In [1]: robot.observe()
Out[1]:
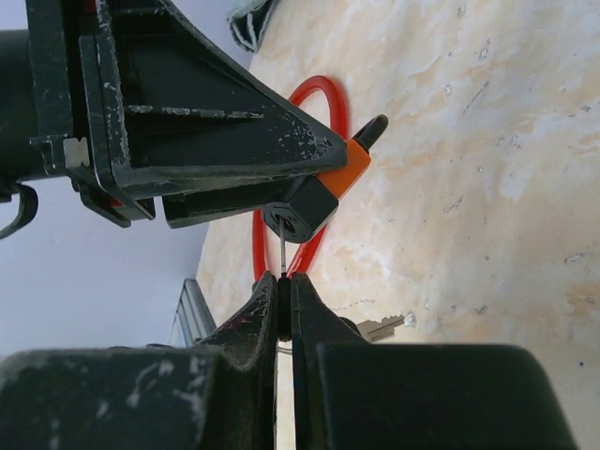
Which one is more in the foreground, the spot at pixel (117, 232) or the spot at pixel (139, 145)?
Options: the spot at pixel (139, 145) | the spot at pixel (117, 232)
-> the spot at pixel (139, 145)
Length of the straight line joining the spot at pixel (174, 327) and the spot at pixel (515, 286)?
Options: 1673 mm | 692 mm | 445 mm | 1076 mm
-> 692 mm
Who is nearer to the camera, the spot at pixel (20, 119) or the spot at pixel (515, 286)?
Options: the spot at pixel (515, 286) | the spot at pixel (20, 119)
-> the spot at pixel (20, 119)
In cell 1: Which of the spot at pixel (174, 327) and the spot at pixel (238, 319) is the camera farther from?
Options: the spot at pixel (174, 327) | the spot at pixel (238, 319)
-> the spot at pixel (174, 327)
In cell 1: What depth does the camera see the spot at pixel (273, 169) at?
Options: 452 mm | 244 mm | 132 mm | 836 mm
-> 132 mm
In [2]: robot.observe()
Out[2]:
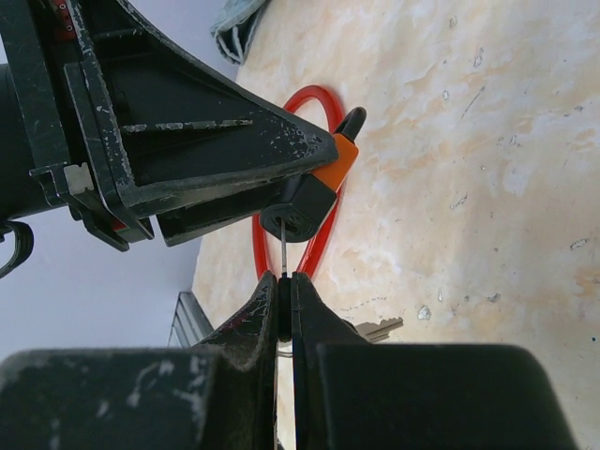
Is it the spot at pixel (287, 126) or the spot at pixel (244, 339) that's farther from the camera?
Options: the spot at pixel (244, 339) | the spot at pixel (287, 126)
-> the spot at pixel (287, 126)
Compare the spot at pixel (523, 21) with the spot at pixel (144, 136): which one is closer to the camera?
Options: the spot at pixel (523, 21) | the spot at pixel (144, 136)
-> the spot at pixel (144, 136)
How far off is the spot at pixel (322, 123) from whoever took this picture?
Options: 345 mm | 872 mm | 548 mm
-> 345 mm
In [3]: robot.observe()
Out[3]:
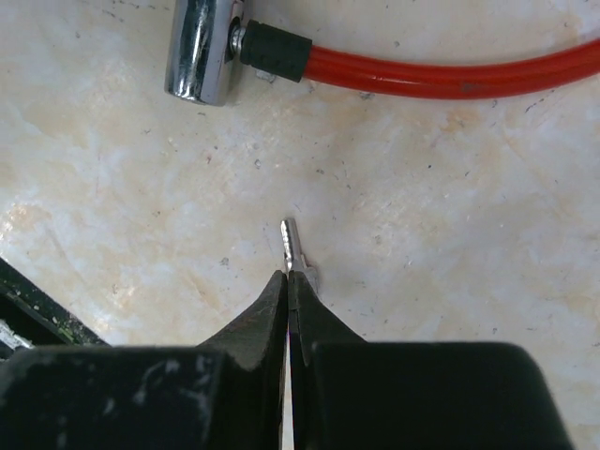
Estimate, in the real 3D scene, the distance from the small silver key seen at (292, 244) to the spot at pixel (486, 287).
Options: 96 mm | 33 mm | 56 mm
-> 96 mm
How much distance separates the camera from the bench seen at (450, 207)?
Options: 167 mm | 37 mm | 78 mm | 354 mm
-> 167 mm
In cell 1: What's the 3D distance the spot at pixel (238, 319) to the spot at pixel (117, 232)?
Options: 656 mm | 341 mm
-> 656 mm
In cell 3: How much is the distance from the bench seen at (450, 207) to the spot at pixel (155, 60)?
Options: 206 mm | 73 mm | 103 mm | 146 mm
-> 146 mm
